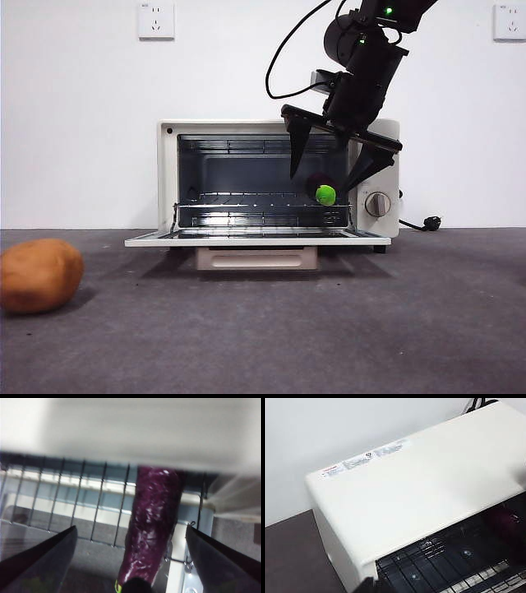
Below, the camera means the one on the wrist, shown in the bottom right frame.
the eggplant at (504, 522) observed depth: 58.4 centimetres
pixel (343, 526) z distance from camera: 50.5 centimetres
farther from lens, the oven at (430, 483) or pixel (493, 410): Pixel (493, 410)
distance camera to pixel (493, 446): 60.4 centimetres
pixel (316, 484) camera depth: 58.2 centimetres
